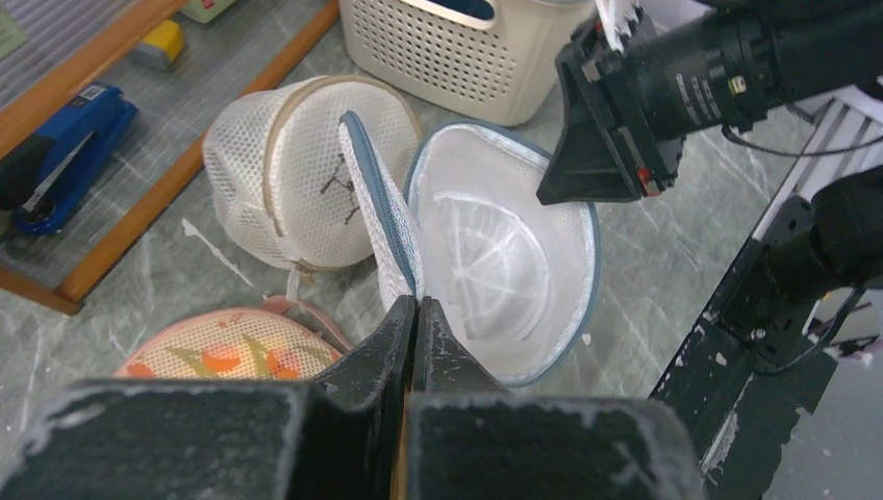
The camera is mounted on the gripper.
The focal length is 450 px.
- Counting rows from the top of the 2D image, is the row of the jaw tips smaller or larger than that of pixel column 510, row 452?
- Smaller
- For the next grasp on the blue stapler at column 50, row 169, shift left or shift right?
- Left
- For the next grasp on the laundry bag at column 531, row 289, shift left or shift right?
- Right
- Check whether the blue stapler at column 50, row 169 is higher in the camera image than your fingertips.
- Yes
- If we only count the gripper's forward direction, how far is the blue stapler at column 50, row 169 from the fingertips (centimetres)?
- 21.2 centimetres
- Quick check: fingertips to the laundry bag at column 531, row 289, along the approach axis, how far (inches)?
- 4.0 inches
